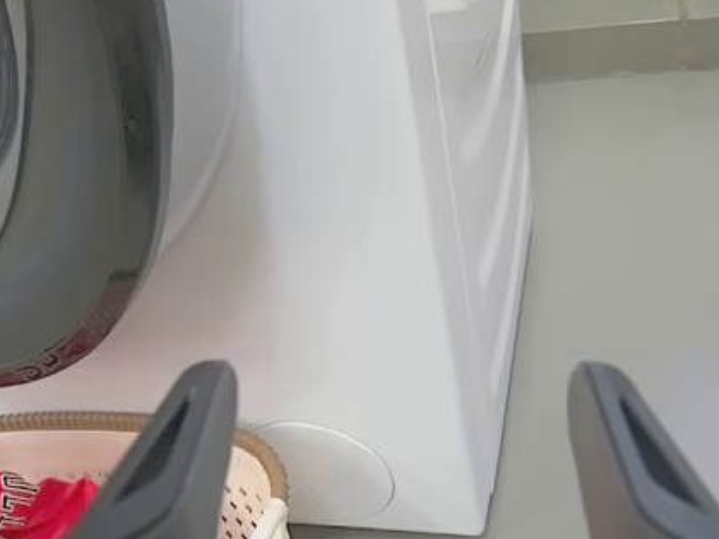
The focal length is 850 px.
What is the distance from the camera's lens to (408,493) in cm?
56.5

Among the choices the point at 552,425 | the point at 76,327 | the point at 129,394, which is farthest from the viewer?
the point at 552,425

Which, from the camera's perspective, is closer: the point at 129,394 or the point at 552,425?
the point at 129,394

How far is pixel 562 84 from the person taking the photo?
1.216m

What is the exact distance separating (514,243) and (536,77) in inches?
20.97

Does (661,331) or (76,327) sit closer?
(76,327)

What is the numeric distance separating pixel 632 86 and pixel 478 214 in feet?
2.326

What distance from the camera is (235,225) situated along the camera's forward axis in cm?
45.7

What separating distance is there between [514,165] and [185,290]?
368 millimetres

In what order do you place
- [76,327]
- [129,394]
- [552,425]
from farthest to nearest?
[552,425], [129,394], [76,327]

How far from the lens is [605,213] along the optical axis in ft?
3.022

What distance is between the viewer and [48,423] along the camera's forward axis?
23.19 inches

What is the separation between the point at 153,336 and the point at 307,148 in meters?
0.180

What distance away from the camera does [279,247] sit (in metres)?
0.461

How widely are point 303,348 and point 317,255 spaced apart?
72 millimetres

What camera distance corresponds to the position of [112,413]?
1.907 feet

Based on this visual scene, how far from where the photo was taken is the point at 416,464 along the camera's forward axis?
1.788 feet

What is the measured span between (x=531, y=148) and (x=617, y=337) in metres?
0.382

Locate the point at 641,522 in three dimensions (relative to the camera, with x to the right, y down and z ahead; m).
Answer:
(0.028, 0.025, 0.081)

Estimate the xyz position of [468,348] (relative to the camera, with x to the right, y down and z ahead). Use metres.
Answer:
(0.068, 0.050, 0.526)

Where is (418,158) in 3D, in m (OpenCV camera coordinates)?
(0.028, -0.053, 0.410)

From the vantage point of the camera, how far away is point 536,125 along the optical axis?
1.127 m
